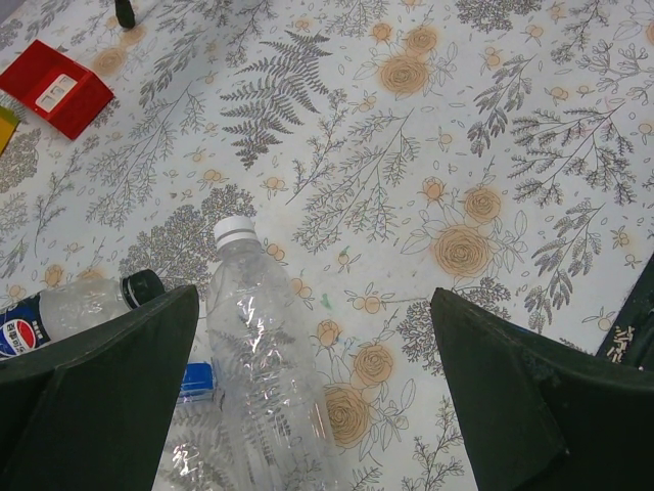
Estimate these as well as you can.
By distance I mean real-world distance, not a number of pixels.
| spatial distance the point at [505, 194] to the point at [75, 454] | 0.309 metres |
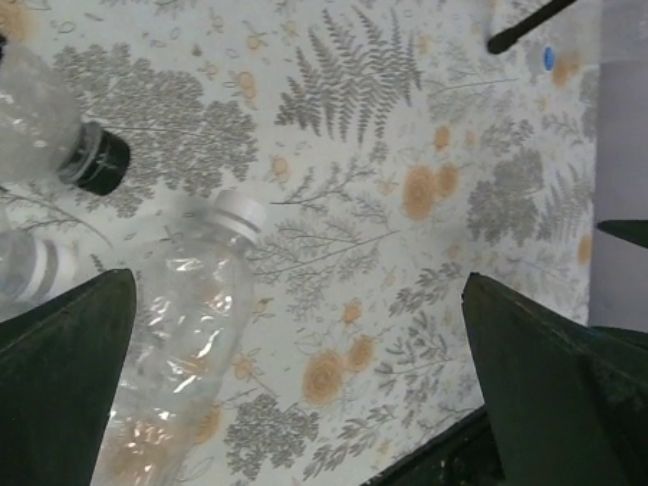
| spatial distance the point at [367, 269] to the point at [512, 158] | 0.234 metres |
